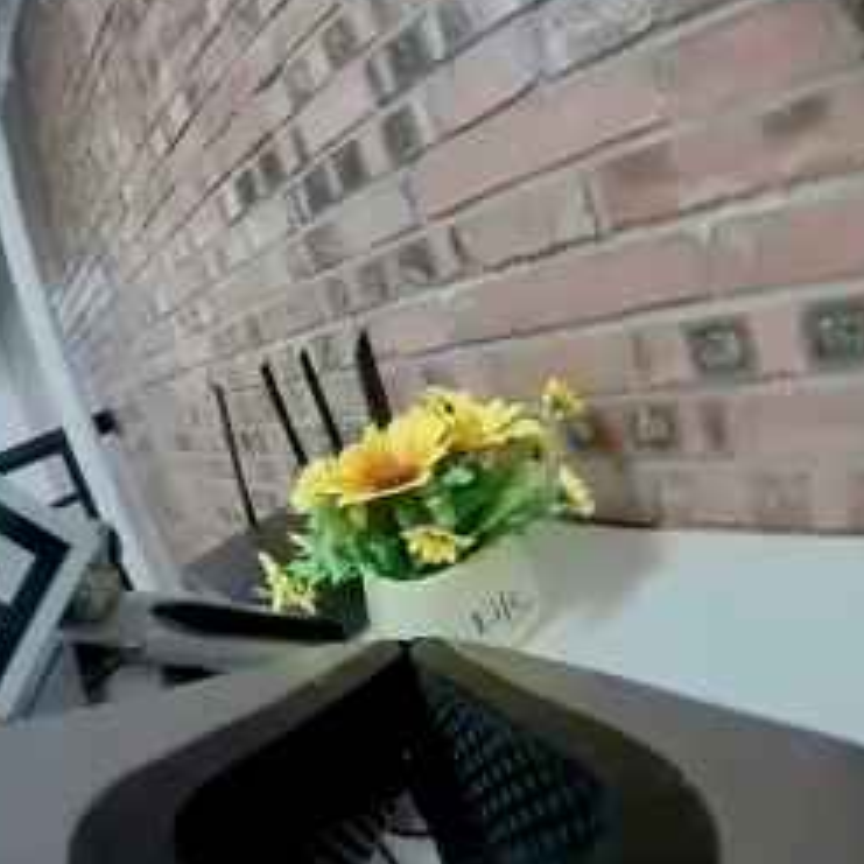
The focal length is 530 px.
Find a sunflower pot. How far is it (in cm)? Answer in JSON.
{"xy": [487, 596], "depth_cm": 32.5}
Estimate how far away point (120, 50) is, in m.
0.827
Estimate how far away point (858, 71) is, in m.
0.220
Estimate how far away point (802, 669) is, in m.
0.227
